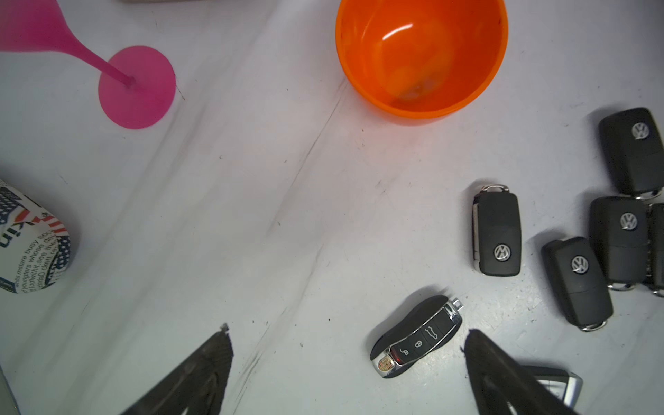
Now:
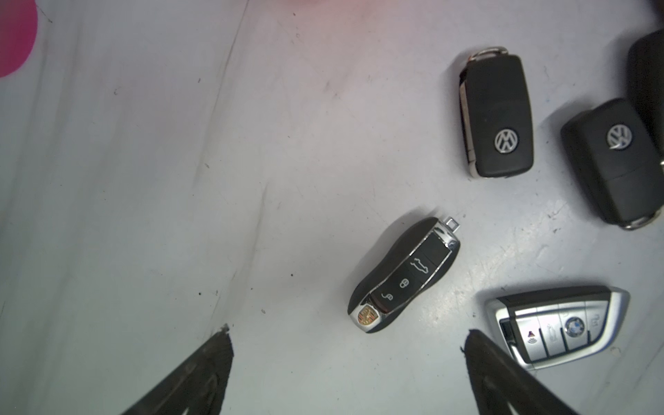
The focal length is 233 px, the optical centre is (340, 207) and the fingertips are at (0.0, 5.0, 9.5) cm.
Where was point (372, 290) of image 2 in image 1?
[393, 344]
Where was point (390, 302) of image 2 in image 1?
[405, 356]
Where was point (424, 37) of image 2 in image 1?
[452, 165]
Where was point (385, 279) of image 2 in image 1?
[404, 338]
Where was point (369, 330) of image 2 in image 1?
[385, 375]
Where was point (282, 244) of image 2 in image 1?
[325, 294]
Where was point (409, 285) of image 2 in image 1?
[422, 346]
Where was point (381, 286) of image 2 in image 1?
[400, 343]
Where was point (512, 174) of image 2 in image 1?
[504, 276]
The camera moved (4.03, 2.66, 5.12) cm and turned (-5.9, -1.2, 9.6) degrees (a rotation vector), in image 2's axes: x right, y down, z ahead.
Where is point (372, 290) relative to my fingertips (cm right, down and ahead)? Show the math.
Same point in image 1: (393, 344)
Lens distortion: small
With the camera's turn undone = (393, 344) rotated by (5.9, 1.2, -9.6) degrees = (415, 304)
Shift in x = 415 − 372 = 43 px
Pixels from centre = 415 − 340 = 75 px
Depth = (focal length × move right − pixels from centre × move ahead) / shift = (233 × 4.03 − 75 × 5.12) / 43 = (938.99 − 384) / 43 = 554.99 / 43 = 12.9 cm
Right of the camera ≈ 1.8 cm
Down from the camera ≈ 4.3 cm
Offset = (right, down, depth) − fingertips = (1.8, 4.3, 12.9) − (0.0, 5.0, 9.5) = (1.8, -0.7, 3.4) cm
If I closed now, would that point be between the fingertips? no
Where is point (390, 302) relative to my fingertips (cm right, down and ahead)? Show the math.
Same point in image 1: (405, 356)
Lens distortion: small
With the camera's turn undone = (405, 356) rotated by (5.9, 1.2, -9.6) degrees = (427, 313)
Shift in x = 427 − 390 = 37 px
Pixels from centre = 427 − 340 = 87 px
Depth = (focal length × move right − pixels from centre × move ahead) / shift = (233 × 4.03 − 87 × 5.12) / 37 = (938.99 − 445.44) / 37 = 493.55 / 37 = 13.3 cm
Right of the camera ≈ 2.8 cm
Down from the camera ≈ 5.1 cm
Offset = (right, down, depth) − fingertips = (2.8, 5.1, 13.3) − (0.0, 5.0, 9.5) = (2.8, 0.1, 3.8) cm
If I closed now, would that point be between the fingertips? no
